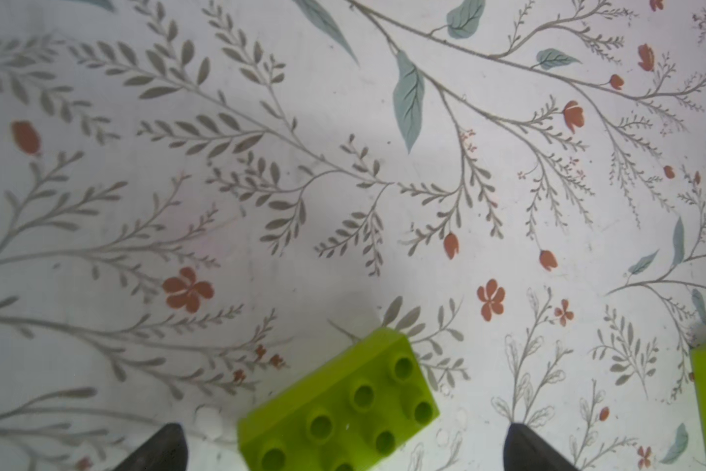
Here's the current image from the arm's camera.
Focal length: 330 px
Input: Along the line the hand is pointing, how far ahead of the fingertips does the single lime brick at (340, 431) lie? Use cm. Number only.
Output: 0.6
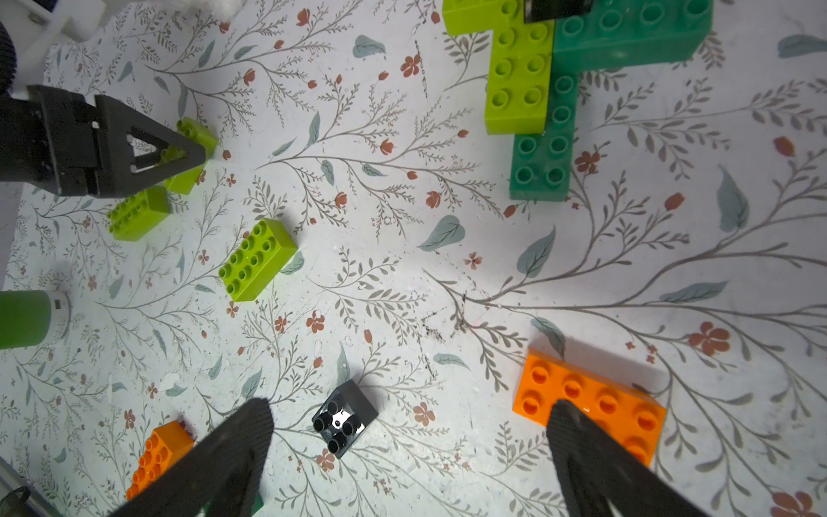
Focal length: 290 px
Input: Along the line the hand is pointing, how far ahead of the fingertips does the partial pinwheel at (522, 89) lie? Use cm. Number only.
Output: 11.2
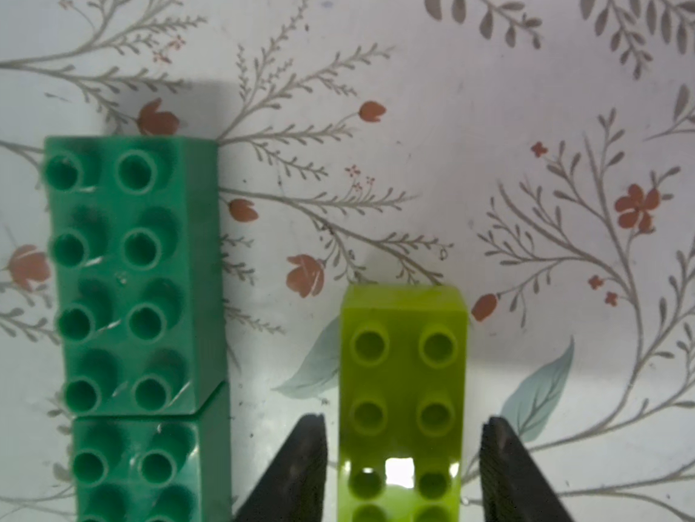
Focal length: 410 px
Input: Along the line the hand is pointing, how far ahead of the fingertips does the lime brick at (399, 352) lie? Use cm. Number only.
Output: 0.8
